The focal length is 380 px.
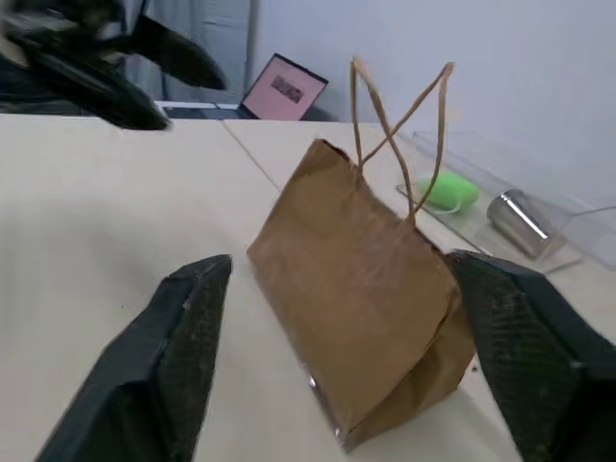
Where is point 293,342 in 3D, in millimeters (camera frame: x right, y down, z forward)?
(-7, 92, 314)

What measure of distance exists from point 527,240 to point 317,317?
36.0 cm

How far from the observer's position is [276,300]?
0.335 meters

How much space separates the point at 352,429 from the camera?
0.244m

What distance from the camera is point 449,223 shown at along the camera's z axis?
54.5 cm

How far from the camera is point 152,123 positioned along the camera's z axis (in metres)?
0.202

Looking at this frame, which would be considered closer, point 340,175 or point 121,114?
point 121,114

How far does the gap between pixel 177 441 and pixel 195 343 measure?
0.017 meters

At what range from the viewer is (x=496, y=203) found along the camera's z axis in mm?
537

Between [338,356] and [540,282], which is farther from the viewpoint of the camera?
[338,356]

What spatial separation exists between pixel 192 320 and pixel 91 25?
0.232 metres

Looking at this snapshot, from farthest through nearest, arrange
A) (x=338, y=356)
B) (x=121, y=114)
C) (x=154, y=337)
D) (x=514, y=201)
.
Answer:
(x=514, y=201) → (x=338, y=356) → (x=121, y=114) → (x=154, y=337)

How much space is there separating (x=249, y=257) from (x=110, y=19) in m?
0.229

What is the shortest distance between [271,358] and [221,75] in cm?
21.1

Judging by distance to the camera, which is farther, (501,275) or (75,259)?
(75,259)

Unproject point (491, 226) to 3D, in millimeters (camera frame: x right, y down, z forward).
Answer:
(271, -5, 539)

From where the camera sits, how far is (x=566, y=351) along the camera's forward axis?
0.197 ft

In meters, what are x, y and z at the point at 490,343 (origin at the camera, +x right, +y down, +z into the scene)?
(0.040, 0.024, 0.080)

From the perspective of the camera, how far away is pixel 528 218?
1.654ft

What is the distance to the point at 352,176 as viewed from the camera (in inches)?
11.03

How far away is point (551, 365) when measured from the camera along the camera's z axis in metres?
0.062

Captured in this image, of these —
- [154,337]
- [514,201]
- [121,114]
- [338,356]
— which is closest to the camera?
[154,337]

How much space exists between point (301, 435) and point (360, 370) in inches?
2.36
